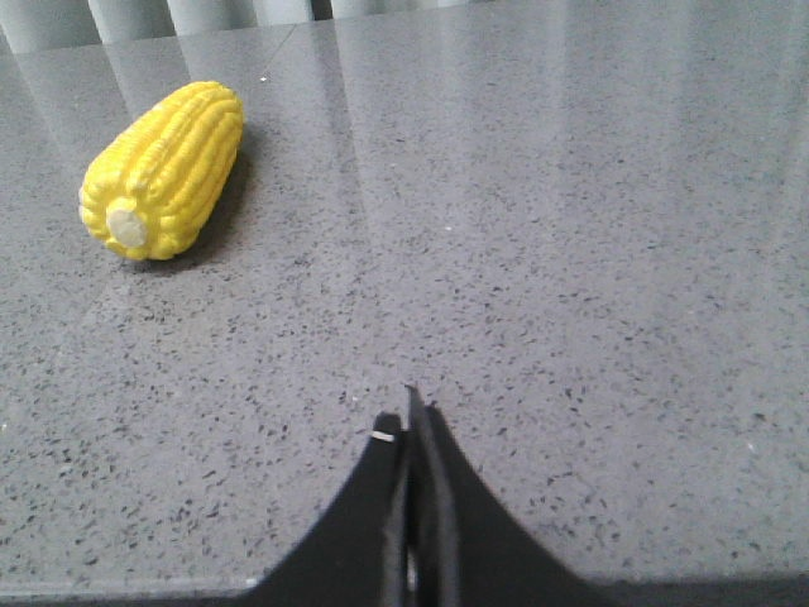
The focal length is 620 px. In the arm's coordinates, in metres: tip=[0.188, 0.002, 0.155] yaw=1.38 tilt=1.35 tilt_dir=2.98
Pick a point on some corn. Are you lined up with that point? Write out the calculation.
Corn: pixel (149, 190)
Going straight down, the gripper lands at: (445, 601)
Offset right in the picture ≈ -0.106 m
Offset up in the picture ≈ 0.154 m
Picture right, in the arm's axes = (cos(yaw), sin(yaw)) = (cos(1.38), sin(1.38)) = (0.190, 0.982)
Picture up, in the arm's axes = (-sin(yaw), cos(yaw)) = (-0.982, 0.190)
Move = offset right · picture right + offset up · picture up = -0.106 · (0.190, 0.982) + 0.154 · (-0.982, 0.190) = (-0.171, -0.075) m
Target = tip + move = (0.188, 0.002) + (-0.171, -0.075) = (0.017, -0.073) m
Distance to move = √((-0.171)² + (-0.075)²) = 0.187 m
Lined up (within 0.02 m)? 0.187 ≥ 0.02, so no
